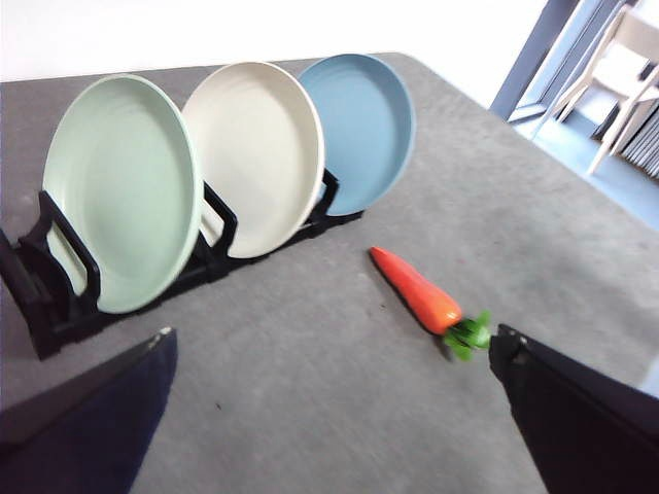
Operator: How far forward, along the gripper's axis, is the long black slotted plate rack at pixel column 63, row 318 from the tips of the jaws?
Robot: 0.246 metres ahead.
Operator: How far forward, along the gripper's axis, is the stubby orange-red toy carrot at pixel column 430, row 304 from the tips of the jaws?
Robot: 0.338 metres ahead.
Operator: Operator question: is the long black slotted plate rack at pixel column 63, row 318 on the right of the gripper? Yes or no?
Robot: no
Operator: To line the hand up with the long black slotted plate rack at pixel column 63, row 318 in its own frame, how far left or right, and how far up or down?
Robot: It's 0.237 metres to the left and 0.129 metres down.
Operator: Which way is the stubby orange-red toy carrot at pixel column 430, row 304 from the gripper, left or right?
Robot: That's right.
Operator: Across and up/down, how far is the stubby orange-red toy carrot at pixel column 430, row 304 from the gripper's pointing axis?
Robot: To center the stubby orange-red toy carrot at pixel column 430, row 304 on the tool axis, the gripper moves 0.102 metres to the right and 0.163 metres down.
